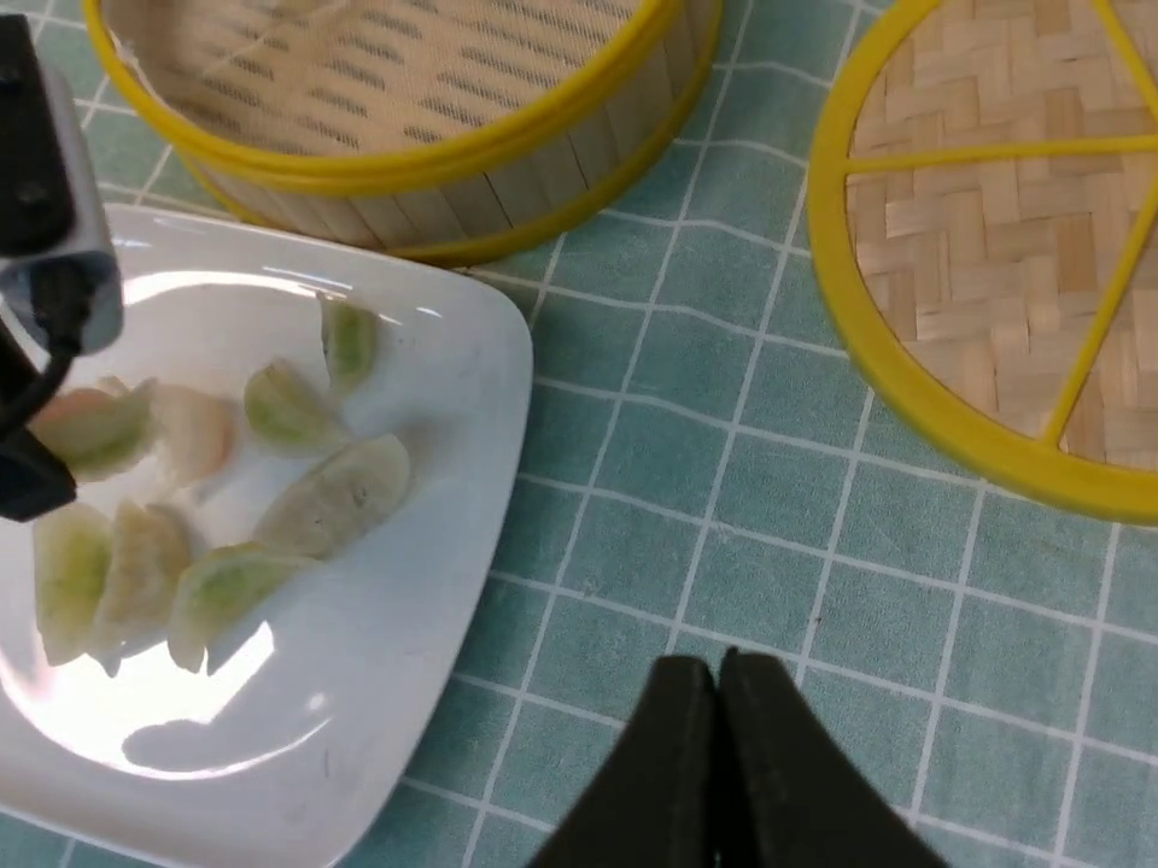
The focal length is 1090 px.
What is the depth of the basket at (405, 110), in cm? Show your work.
Physical size ≈ 20.0 cm
Edges: (161, 133), (676, 133)
Apparent size = 676 − 161 = 515 px
Depth = focal length × physical size ÷ apparent size = 1090 × 20.0 ÷ 515 = 42.3 cm
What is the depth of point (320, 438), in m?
0.43
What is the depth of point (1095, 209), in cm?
39.6
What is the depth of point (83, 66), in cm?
52.5
